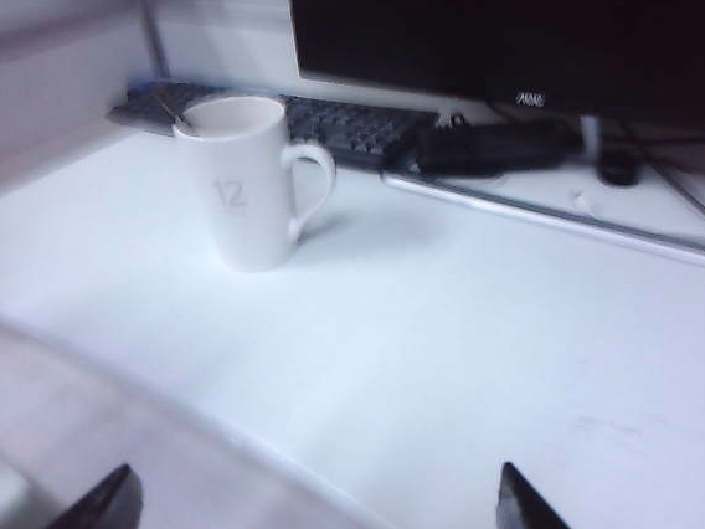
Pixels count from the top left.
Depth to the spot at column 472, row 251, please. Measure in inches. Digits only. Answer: 18.7
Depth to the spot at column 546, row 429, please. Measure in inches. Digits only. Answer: 12.7
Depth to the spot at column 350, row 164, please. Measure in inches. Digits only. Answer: 24.0
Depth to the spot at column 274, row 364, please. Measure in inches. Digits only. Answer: 15.3
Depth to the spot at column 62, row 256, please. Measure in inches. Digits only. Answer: 20.6
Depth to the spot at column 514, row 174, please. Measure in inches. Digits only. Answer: 22.7
